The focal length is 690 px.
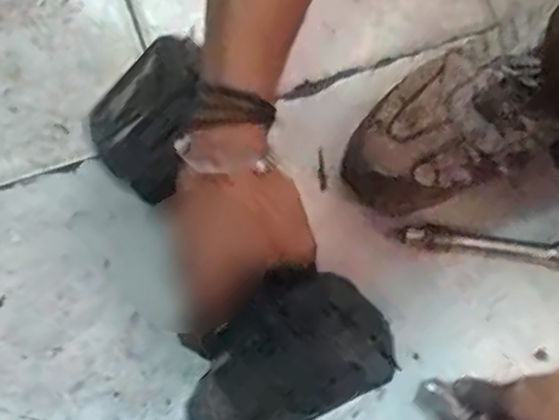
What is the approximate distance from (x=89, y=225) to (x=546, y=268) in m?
0.379

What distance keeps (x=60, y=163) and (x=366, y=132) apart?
0.257 metres

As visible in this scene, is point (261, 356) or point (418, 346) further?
point (418, 346)

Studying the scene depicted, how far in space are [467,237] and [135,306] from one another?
0.273 m

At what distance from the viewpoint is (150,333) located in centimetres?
54.3

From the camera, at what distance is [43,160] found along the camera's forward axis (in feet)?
1.926

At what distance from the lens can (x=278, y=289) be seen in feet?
1.439

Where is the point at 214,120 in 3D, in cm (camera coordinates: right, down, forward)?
(-3.9, -5.2, 41.8)

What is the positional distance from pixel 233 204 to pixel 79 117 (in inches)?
9.55

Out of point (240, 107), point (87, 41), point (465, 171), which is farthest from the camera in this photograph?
point (87, 41)

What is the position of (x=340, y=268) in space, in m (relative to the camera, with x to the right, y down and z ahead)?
(0.050, 0.050, 0.577)

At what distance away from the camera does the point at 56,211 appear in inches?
22.61

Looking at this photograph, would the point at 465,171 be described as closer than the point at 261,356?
No

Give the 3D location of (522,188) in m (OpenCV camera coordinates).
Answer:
(0.201, -0.016, 0.588)

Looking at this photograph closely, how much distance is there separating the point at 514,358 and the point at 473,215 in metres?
0.122

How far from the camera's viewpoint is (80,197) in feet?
1.895

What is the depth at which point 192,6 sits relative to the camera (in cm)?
63.6

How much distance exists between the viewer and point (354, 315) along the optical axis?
44.2cm

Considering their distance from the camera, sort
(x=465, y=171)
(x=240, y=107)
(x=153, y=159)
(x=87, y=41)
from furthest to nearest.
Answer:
1. (x=87, y=41)
2. (x=465, y=171)
3. (x=153, y=159)
4. (x=240, y=107)

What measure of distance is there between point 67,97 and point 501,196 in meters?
0.377

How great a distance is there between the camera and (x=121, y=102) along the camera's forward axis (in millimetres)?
508

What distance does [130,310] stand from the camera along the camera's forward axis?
55.2 centimetres

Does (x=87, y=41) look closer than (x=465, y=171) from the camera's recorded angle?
No
